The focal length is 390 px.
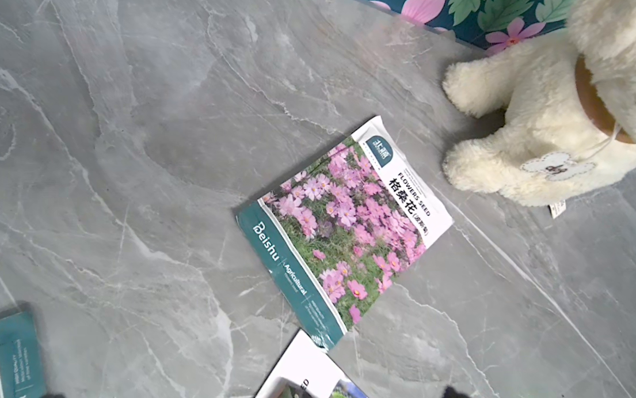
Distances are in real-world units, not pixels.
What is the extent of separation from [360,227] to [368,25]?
0.680ft

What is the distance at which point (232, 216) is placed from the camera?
28.1cm

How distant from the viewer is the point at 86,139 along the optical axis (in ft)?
0.808

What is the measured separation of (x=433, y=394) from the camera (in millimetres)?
317

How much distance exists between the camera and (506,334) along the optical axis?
1.213ft

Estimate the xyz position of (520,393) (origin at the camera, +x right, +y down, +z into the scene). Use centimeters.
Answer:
(16.7, 15.3, 35.6)

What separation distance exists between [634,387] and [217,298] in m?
0.418

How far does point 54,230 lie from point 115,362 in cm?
8.6

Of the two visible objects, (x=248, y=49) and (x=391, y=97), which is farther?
(x=391, y=97)

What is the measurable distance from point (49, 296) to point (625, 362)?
51.6cm

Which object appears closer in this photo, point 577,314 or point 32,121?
point 32,121

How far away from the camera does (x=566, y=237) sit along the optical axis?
44.9cm

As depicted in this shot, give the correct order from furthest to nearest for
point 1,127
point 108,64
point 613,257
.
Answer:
point 613,257 → point 108,64 → point 1,127

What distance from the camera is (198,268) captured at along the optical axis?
258 mm

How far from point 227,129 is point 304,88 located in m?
0.086

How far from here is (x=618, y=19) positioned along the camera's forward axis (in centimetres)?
27.3

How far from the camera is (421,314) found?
1.095 ft

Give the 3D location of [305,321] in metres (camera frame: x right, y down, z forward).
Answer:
(-0.011, 0.083, 0.280)

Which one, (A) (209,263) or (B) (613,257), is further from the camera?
(B) (613,257)

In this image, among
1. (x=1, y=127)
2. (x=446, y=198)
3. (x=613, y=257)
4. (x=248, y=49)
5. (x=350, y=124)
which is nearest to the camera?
(x=1, y=127)

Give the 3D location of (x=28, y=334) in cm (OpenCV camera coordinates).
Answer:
(-16.5, 7.2, 19.8)

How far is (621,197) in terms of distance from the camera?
1.699 feet

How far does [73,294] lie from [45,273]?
0.021 metres
